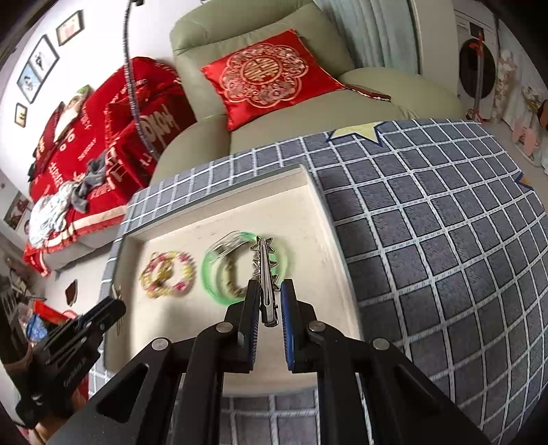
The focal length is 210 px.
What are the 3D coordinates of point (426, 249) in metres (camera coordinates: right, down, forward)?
(0.151, 0.015, 0.159)

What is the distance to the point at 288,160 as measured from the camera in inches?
11.25

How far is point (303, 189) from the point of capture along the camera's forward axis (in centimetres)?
24.3

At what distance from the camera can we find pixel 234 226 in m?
0.25

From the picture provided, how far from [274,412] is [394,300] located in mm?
140

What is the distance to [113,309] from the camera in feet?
0.51

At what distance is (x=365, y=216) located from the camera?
20.0cm

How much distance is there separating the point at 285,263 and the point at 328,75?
70.8 centimetres

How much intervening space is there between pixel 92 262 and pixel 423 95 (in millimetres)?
2305

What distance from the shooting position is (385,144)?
243 mm

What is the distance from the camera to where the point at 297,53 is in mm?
544

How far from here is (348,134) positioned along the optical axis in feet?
0.91

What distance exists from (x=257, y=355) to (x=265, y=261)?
0.300 ft

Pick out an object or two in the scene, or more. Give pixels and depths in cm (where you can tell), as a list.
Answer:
- tray (239, 208): 25.8 cm
- blue checked cloth (428, 240): 16.2 cm
- green bangle (208, 270)
- beaded bracelet (167, 274)

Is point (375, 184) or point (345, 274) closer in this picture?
point (345, 274)

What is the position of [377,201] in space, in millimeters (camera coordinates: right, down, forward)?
(117, -35, 204)

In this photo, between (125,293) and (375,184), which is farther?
(125,293)
